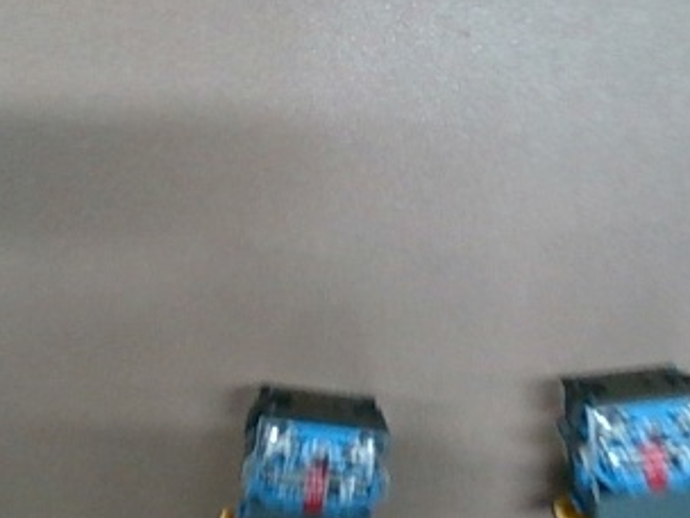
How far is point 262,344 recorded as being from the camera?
0.764ft

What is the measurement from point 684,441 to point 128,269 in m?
0.146

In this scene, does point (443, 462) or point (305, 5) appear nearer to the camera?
point (305, 5)

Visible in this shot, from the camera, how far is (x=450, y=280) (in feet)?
0.757

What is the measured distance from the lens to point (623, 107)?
0.731 ft

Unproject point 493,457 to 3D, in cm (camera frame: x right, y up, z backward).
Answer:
(4.1, -5.5, -24.1)

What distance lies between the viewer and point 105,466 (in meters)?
0.238

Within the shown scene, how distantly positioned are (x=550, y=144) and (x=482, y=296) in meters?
0.042

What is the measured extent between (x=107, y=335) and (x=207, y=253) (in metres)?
0.035

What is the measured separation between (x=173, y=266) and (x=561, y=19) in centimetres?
11.5

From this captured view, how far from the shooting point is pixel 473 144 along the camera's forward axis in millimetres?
224

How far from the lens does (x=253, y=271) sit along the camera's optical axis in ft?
0.751

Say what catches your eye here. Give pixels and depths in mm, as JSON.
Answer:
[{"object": "red-capped button", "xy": [648, 512], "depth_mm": 214}]

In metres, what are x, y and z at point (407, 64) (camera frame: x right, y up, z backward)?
(0.015, 0.047, -0.220)

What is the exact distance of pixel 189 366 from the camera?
0.767 feet

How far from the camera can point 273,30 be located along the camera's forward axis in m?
0.217
